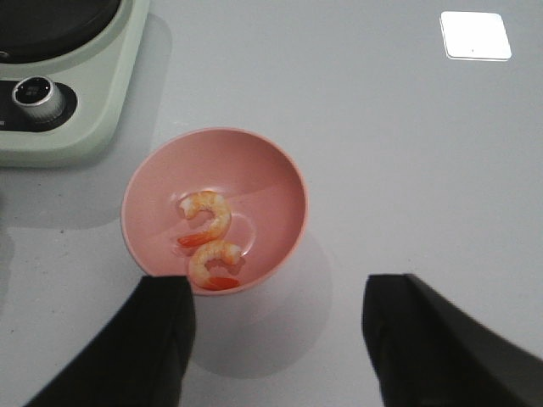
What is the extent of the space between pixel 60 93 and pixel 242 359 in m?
0.250

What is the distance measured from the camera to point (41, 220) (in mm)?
360

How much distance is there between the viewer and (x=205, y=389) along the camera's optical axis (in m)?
0.299

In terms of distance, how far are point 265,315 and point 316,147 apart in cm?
16.2

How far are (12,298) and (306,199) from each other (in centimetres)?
24.2

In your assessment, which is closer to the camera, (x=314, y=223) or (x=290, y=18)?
(x=314, y=223)

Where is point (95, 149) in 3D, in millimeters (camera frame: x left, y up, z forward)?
(144, 36, 348)

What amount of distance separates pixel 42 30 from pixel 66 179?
0.133 m

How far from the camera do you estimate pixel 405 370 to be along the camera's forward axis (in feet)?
0.270

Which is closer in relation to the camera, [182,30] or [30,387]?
[30,387]

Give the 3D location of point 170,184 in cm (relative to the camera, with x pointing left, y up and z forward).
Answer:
(7.9, 0.7, 33.8)

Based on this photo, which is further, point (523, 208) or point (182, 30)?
point (182, 30)

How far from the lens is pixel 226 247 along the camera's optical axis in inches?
12.88

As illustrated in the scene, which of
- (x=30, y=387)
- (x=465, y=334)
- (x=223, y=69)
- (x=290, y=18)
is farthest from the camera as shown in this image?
(x=290, y=18)

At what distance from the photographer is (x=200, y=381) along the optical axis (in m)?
0.301

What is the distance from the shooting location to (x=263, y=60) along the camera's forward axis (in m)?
0.446

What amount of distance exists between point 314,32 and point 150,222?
0.285m

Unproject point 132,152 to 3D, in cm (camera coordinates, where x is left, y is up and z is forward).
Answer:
(12.8, 3.9, 39.2)

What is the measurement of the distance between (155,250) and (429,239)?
8.72 inches

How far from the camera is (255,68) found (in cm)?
44.2

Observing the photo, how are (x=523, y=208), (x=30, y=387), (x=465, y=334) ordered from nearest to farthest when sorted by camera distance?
1. (x=465, y=334)
2. (x=30, y=387)
3. (x=523, y=208)

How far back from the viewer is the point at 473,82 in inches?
16.92

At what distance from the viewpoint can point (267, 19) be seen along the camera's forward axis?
1.560 ft
